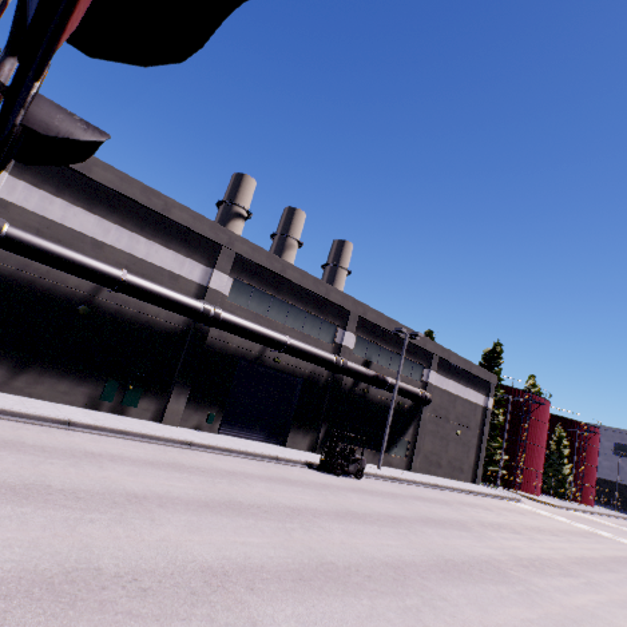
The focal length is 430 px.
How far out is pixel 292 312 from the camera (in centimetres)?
2760

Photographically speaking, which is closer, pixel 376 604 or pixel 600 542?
pixel 376 604

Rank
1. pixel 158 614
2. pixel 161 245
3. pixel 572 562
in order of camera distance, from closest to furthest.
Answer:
pixel 158 614, pixel 572 562, pixel 161 245

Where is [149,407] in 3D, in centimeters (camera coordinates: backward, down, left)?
(-2151, 463, 825)

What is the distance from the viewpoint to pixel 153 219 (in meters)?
21.4

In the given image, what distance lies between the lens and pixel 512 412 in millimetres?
55609

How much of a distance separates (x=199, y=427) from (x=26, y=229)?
41.7 ft

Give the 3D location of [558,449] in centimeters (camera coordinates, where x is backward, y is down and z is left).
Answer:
(-6575, 2020, -3650)

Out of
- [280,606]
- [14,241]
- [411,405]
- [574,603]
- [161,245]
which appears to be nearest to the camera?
[280,606]

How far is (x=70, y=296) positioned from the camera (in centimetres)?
1901

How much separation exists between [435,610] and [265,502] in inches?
234

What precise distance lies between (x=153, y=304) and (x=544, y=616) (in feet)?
59.1

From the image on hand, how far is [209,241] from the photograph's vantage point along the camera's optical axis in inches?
924

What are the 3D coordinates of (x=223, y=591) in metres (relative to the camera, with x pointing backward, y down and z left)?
(-6.77, 4.25, 1.39)

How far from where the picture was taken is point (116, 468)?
12057 millimetres

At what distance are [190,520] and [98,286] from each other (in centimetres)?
1387

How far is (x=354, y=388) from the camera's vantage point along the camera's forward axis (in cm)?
3142

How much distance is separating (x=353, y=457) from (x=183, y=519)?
613 inches

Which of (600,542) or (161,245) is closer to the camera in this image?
(161,245)

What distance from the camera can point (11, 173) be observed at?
17.4 metres

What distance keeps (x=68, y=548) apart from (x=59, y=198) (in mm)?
16594

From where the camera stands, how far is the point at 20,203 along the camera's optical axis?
17642 mm

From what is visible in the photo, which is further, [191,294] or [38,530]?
[191,294]
